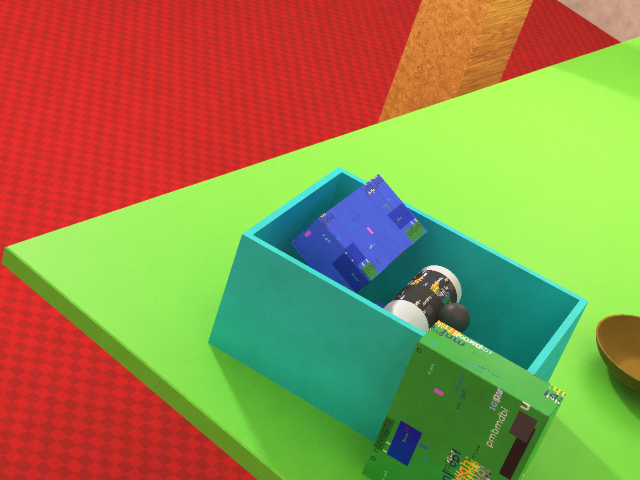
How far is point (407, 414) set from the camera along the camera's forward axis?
4.813 ft

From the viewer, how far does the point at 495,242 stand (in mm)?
2084

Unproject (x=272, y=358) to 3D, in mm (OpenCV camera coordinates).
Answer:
(-59, 147, 1611)

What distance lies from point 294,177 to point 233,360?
50.4cm

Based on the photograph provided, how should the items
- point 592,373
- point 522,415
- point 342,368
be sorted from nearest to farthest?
point 522,415, point 342,368, point 592,373

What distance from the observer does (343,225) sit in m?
1.600

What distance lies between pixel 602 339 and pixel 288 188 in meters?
0.531

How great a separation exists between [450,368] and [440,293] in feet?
0.763

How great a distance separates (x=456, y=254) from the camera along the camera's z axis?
172.8 centimetres

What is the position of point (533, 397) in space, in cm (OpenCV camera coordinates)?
(23.0, 16.9, 140.1)

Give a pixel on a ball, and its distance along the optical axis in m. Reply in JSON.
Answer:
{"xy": [455, 316], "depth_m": 1.598}

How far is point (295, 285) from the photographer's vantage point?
1.554 m

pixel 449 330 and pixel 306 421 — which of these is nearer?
pixel 449 330

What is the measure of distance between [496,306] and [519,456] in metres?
0.346

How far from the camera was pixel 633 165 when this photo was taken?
2491mm

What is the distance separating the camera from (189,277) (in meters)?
1.757

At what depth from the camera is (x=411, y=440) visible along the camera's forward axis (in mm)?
1477

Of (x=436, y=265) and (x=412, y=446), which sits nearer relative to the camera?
(x=412, y=446)
